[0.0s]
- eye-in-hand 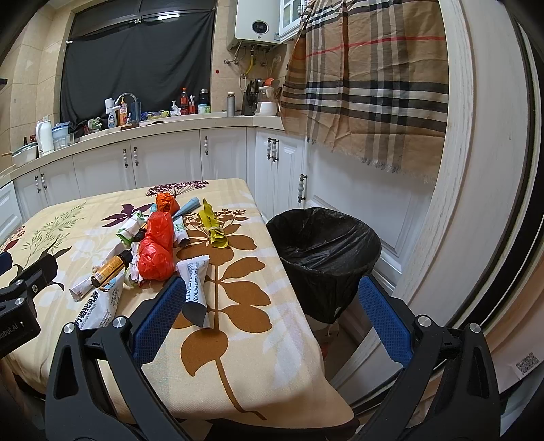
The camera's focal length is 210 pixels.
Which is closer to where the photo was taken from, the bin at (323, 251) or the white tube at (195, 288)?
The white tube.
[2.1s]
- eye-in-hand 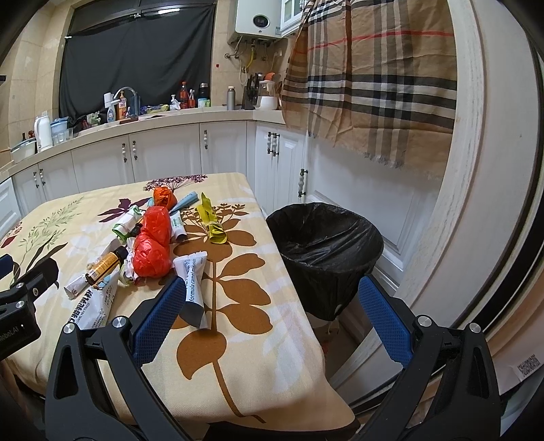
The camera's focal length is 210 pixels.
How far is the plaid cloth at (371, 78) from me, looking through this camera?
36.1 centimetres.
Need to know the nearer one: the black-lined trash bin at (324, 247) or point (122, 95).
The black-lined trash bin at (324, 247).
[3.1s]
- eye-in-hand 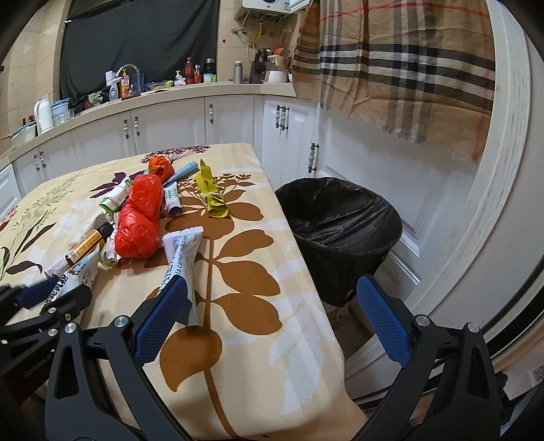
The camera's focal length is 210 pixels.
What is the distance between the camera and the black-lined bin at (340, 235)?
47.0 centimetres.
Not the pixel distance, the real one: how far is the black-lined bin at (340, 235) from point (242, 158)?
27.7 centimetres.
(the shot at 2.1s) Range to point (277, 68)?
141.3 centimetres.
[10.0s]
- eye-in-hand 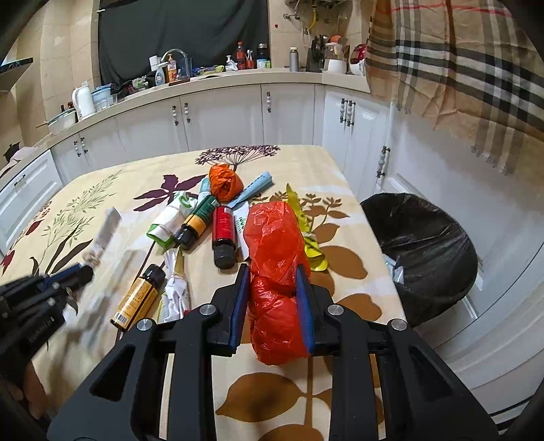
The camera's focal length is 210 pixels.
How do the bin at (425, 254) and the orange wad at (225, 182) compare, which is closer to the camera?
The orange wad.
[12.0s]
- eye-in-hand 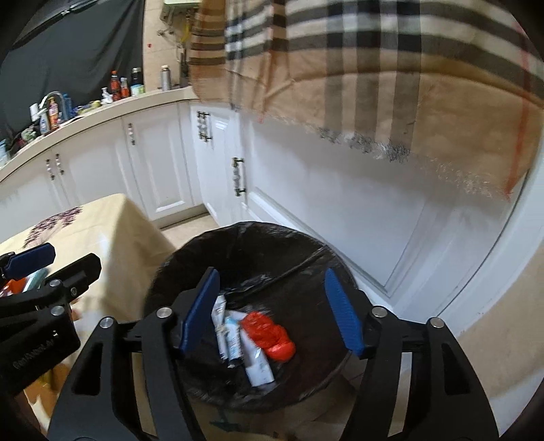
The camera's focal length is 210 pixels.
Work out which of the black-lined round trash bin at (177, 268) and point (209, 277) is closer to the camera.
Point (209, 277).
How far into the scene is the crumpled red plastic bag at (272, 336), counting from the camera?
26.8 centimetres.
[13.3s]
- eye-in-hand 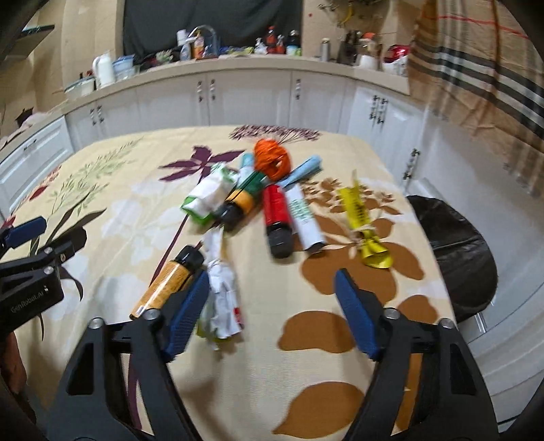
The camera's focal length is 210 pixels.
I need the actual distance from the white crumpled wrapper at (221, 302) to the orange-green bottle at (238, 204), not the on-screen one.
9.2 centimetres.
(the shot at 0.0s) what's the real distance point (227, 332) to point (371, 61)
56.4 centimetres.
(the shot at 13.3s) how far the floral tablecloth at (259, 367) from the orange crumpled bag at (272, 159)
19.8 centimetres.
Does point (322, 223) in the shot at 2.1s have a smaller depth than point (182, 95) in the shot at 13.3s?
Yes.
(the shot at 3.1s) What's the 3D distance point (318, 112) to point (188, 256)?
69.3 centimetres.
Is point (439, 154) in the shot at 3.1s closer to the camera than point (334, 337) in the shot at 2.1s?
Yes.
